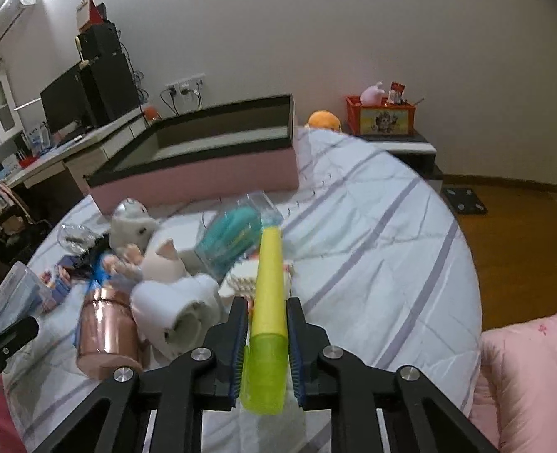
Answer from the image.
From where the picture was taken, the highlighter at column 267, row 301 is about 10.7 cm away.
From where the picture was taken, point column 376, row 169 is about 27.4 cm away.
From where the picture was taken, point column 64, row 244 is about 22.2 cm away.
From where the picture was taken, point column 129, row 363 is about 11.9 cm away.
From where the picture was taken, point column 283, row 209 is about 23.9 cm away.
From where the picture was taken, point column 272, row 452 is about 8.8 cm away.
